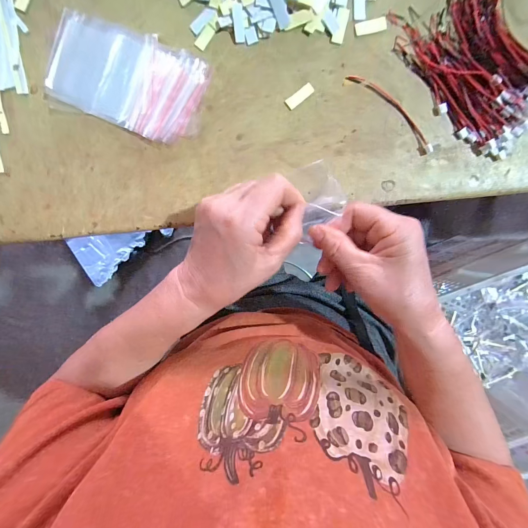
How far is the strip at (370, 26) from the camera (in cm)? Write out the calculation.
Edges: (354, 30), (387, 23)
Real size ≈ 3.1 cm
Size in pixels = sqrt((387 - 354)^2 + (30 - 23)^2) = 34 px
Focal length ≈ 270 px
Depth = focal length * real size / size in pixels = 270 * 3.1 / 34 = 24.6 cm
